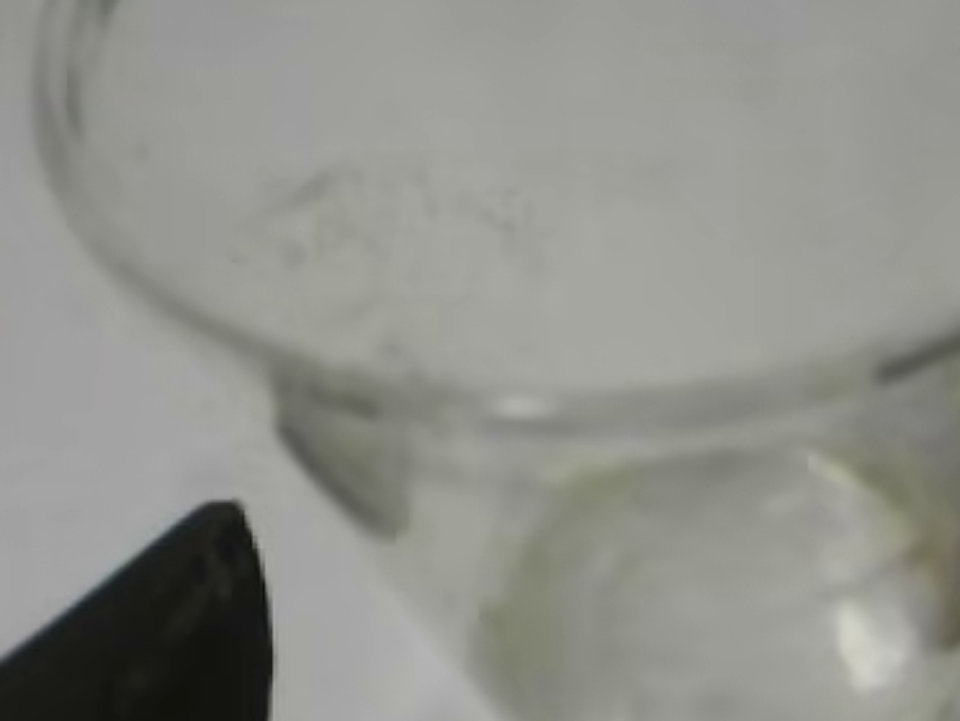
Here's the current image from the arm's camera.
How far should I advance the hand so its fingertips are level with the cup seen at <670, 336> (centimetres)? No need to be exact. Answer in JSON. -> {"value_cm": 6}
